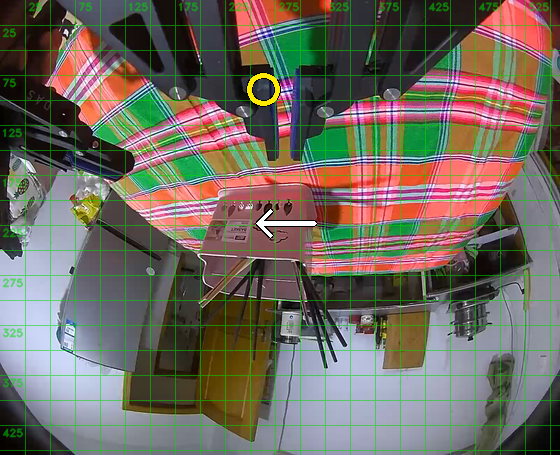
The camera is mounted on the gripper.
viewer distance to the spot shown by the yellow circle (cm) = 7.1
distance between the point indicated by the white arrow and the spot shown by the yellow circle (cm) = 21.6
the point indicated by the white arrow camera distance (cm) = 27.7
